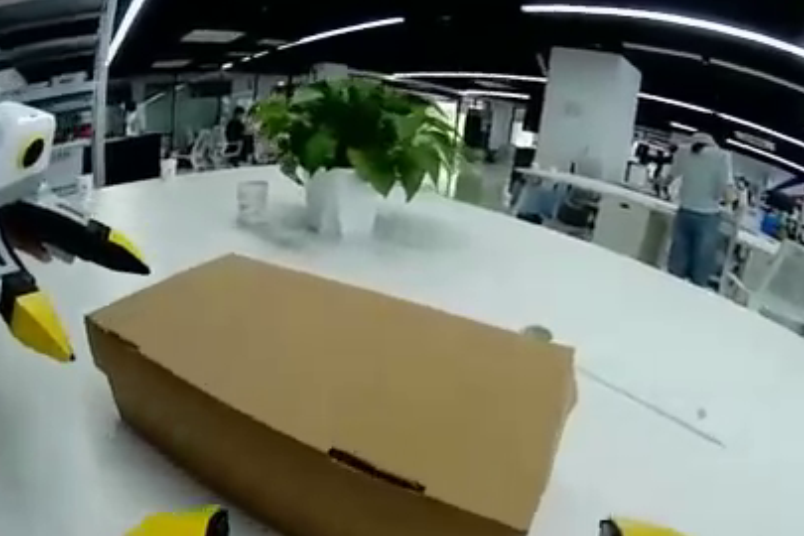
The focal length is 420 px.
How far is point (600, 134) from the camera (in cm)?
449.6
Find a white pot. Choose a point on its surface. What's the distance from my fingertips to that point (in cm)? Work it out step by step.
Where the fingertips would meet: pixel (447, 494), depth ≈ 12.8 cm
White pot: pixel (340, 199), depth ≈ 72.2 cm
Ahead = object depth − fingertip depth = 72.2 − 12.8 = 59.4 cm
Right of the fingertips ≈ -14.1 cm
Down from the fingertips ≈ -27.8 cm
Total distance = √(ahead² + right² + down²) = √(59.4² + (-14.1)² + (-27.8)²) = 67.1 cm
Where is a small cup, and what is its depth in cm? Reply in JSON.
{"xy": [251, 191], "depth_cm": 77.3}
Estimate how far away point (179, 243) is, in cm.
65.5
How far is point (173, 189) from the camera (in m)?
1.134
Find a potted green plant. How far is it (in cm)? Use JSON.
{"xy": [352, 139], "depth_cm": 64.9}
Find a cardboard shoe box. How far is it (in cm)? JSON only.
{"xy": [384, 427], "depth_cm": 17.5}
